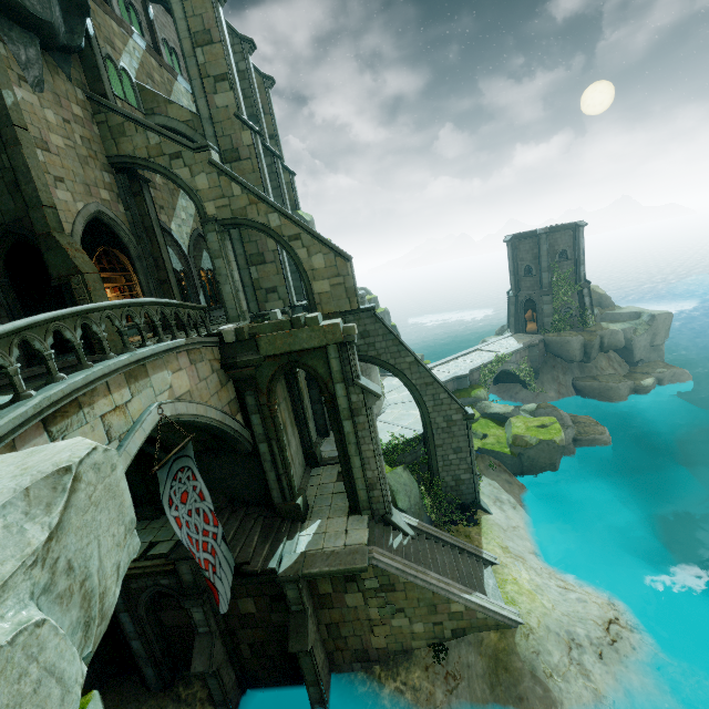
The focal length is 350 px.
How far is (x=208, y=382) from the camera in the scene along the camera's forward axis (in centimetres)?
1177

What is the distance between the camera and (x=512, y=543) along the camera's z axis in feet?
55.1

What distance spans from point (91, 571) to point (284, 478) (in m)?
10.5

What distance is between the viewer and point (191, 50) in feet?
57.8

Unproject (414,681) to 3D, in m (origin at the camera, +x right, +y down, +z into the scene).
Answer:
(2.11, 11.44, 12.39)

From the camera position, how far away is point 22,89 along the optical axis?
1173 cm

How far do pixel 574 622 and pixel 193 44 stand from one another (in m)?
30.2

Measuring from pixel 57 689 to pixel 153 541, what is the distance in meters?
12.2

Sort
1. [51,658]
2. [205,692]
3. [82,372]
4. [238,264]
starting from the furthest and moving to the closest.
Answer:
[238,264] → [205,692] → [82,372] → [51,658]

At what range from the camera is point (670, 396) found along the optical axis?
32562mm

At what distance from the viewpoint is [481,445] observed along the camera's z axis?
22609 mm

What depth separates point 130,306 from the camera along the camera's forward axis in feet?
29.3

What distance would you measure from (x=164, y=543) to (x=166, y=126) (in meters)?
19.9

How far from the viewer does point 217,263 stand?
1590 centimetres

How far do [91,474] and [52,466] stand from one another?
0.37 m

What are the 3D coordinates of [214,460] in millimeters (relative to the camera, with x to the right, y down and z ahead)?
(-5686, 4292, 14383)

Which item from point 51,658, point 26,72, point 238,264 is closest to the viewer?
point 51,658

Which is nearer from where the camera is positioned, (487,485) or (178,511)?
(178,511)

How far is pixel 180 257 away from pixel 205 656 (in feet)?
58.9

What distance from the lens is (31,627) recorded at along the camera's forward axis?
287 cm

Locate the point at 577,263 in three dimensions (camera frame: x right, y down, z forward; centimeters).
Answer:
(2062, -844, 3275)

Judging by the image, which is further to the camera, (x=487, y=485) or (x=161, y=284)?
(x=487, y=485)

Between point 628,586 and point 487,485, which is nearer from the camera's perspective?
point 628,586
